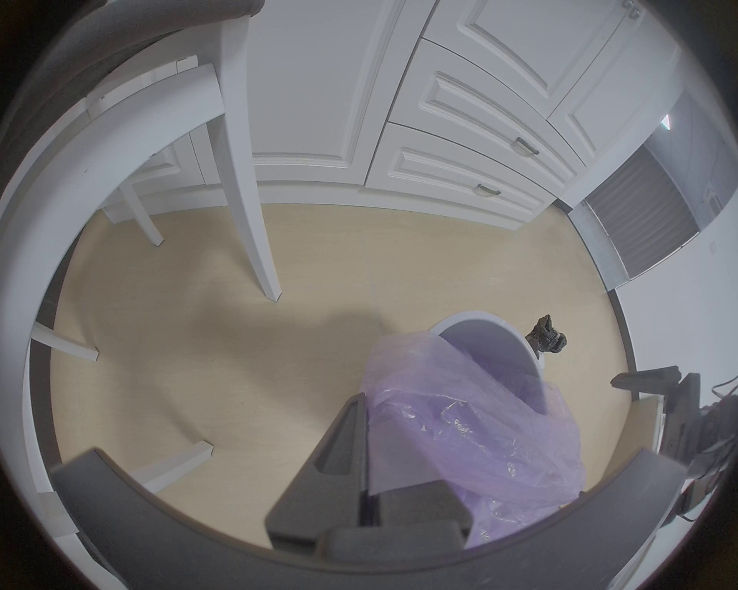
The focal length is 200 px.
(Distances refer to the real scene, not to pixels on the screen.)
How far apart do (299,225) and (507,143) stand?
23.56 inches

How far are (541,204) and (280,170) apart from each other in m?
0.953

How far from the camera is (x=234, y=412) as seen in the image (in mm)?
286

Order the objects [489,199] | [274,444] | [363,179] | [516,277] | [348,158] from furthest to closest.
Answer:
[516,277] > [489,199] > [363,179] > [348,158] > [274,444]

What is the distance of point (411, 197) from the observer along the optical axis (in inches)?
21.90

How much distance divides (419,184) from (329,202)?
256mm

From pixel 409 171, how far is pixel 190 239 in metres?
0.583

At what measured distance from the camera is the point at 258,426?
28.9cm

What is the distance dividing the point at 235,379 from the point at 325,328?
20.2 centimetres

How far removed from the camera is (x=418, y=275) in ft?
1.714

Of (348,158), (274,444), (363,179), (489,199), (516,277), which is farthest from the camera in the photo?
(516,277)

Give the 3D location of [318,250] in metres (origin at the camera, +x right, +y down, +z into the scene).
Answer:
(-0.121, -0.111, 0.470)

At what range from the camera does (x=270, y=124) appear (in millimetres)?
286

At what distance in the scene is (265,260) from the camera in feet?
0.885

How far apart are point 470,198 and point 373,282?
44.6 cm

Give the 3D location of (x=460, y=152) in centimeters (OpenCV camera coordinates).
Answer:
(23.3, -36.5, 41.1)

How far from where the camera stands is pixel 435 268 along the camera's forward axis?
1.805 ft

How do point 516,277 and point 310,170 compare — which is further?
point 516,277

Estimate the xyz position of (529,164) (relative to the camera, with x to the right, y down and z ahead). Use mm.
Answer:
(494, -406, 437)

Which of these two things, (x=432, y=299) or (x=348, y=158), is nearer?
(x=348, y=158)

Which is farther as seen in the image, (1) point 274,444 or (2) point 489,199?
(2) point 489,199

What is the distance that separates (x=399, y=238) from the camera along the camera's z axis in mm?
557

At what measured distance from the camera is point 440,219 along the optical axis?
652 millimetres
